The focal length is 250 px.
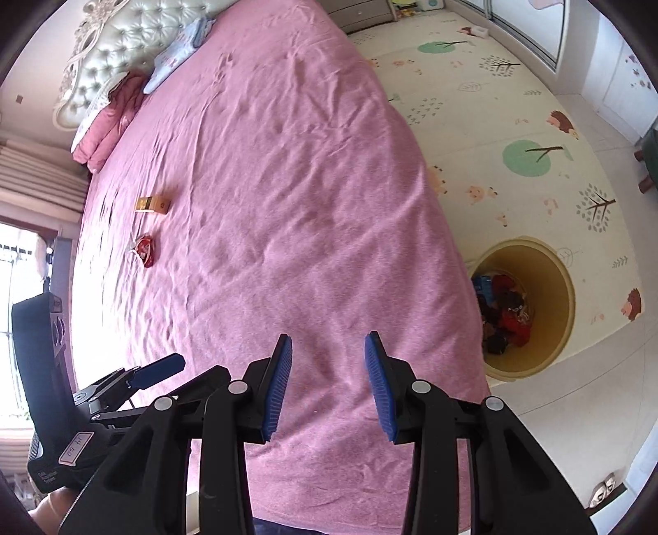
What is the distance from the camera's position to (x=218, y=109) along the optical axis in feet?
1.465

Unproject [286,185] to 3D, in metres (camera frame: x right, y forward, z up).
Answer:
(-0.055, 0.326, 0.124)

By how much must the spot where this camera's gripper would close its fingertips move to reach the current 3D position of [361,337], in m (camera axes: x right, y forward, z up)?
(0.034, 0.128, -0.027)

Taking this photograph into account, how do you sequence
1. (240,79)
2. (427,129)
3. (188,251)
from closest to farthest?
(188,251)
(240,79)
(427,129)

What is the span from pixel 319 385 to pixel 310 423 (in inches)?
2.01

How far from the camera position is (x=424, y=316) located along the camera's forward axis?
23.6cm

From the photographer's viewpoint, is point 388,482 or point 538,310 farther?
point 538,310

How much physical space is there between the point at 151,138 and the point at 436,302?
994 millimetres

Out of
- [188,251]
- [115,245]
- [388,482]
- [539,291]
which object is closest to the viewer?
[388,482]

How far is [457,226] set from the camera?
70.0 centimetres

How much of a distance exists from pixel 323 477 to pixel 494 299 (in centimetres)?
61.8

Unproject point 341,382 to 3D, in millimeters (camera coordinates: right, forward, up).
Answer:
(15, 260, -116)

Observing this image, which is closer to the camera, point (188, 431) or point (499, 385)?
point (188, 431)

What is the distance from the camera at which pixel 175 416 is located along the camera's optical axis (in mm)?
64

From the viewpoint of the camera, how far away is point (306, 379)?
0.273 m

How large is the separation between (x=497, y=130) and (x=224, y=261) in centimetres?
98.5

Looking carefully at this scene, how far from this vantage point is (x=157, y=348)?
0.415 metres

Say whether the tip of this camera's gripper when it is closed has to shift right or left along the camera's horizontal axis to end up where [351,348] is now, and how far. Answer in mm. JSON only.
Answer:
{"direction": "right", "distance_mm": 24}

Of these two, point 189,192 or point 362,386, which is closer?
point 362,386

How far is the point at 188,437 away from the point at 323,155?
0.333m

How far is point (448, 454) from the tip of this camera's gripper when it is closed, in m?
0.087

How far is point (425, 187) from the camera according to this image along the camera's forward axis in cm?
26.2

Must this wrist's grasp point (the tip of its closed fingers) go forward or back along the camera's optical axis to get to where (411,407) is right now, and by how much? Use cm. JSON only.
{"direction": "back", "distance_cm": 5.7}

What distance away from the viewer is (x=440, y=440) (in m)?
0.054

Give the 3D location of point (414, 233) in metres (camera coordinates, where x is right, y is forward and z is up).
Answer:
(0.092, 0.253, 0.046)

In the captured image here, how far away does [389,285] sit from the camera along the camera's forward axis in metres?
0.254

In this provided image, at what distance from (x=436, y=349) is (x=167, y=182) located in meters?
0.628
